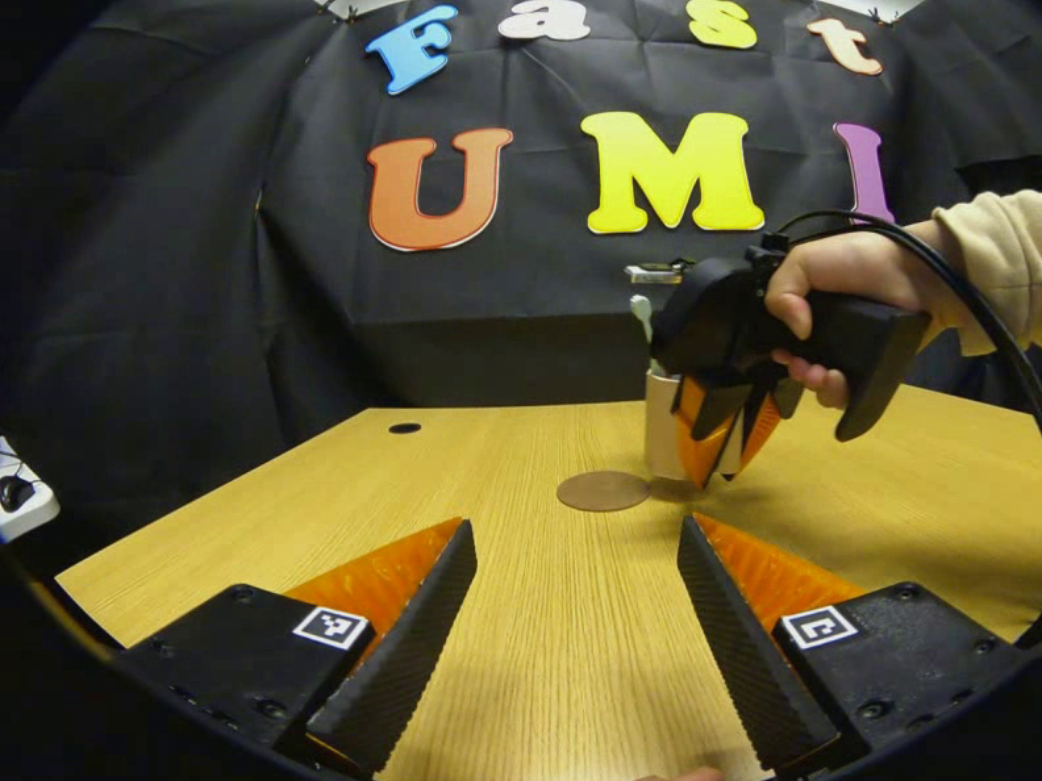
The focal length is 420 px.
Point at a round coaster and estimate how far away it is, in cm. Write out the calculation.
Pixel: (603, 492)
Endpoints: (557, 491), (649, 491)
Size in the image = 649 - 557 = 92 px
Physical size: about 8.9 cm
Depth = focal length * physical size / size in the image = 420 * 8.9 / 92 = 40.6 cm
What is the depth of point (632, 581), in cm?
24.1
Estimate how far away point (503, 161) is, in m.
0.704
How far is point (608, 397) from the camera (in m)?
0.759
